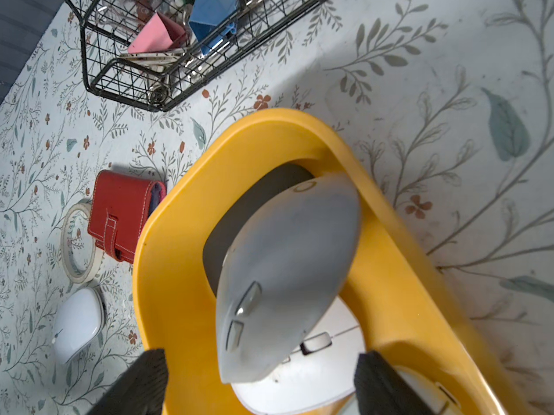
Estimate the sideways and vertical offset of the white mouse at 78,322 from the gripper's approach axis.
left 205 millimetres, down 173 millimetres
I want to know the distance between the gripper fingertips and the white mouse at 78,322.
317 millimetres
